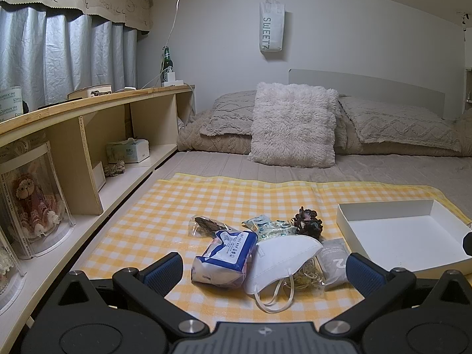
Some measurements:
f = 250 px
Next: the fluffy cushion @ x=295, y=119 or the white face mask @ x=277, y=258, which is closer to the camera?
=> white face mask
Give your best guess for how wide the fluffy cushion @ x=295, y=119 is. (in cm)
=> 35.2
